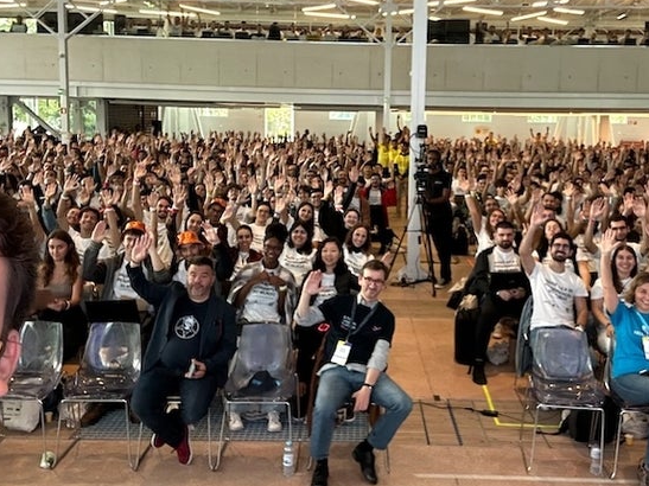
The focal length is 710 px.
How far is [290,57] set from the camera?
21.7m

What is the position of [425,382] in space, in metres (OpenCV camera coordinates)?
(0.85, 1.18, 5.92)

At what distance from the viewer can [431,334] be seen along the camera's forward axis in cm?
718

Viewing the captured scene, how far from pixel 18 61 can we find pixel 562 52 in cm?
1627

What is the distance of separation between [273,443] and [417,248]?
4740 mm

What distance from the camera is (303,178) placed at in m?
10.2

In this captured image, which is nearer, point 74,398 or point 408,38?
point 74,398

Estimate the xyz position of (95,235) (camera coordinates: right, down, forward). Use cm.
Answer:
(-184, -6, 578)

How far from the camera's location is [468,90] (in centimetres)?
2143

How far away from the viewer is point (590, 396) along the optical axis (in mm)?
4464

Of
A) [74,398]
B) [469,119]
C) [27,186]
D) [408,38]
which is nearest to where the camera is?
[74,398]

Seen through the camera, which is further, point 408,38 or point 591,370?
point 408,38

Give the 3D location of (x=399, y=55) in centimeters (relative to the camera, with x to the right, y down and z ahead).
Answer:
(229, -574, 2162)

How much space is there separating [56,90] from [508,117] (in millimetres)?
15407

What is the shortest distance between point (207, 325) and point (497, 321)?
271 centimetres

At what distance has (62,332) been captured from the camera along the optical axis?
4868 millimetres

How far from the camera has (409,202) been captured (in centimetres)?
901

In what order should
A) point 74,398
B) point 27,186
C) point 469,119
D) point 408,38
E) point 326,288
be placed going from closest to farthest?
point 74,398 < point 326,288 < point 27,186 < point 408,38 < point 469,119

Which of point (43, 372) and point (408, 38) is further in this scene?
point (408, 38)

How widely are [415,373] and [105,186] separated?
16.0 ft

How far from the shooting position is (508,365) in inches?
250

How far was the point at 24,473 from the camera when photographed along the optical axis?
4.27 meters

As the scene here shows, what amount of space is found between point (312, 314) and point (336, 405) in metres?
1.18
